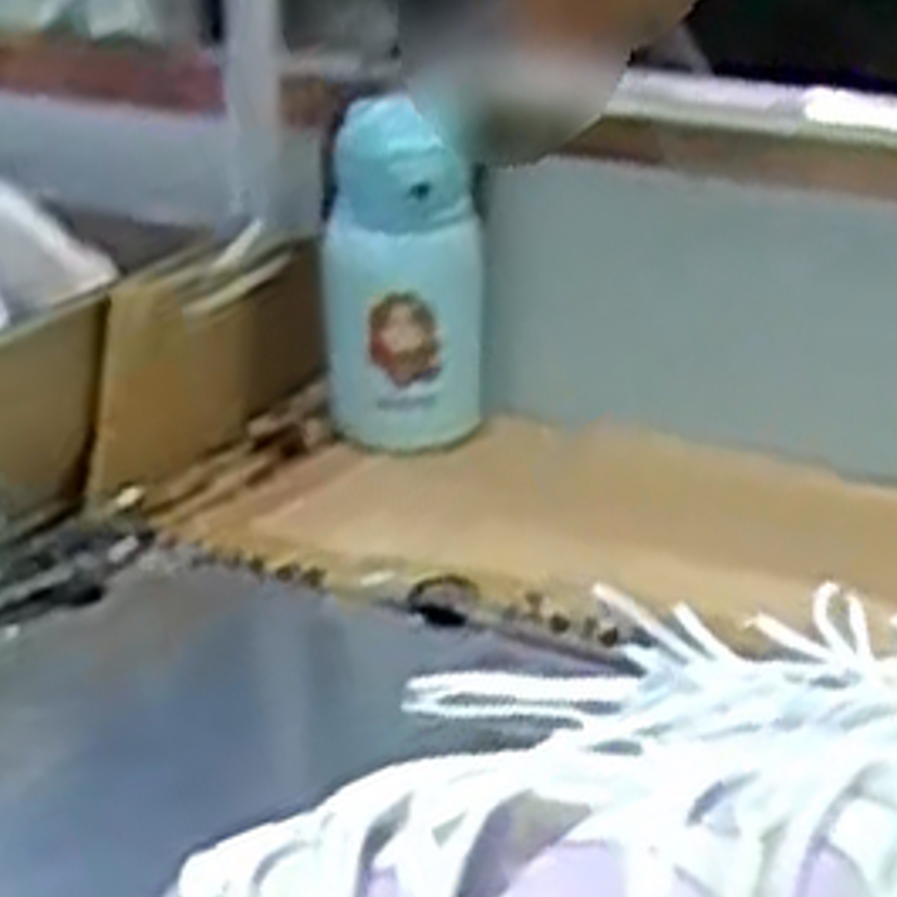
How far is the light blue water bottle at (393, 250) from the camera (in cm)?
121.6
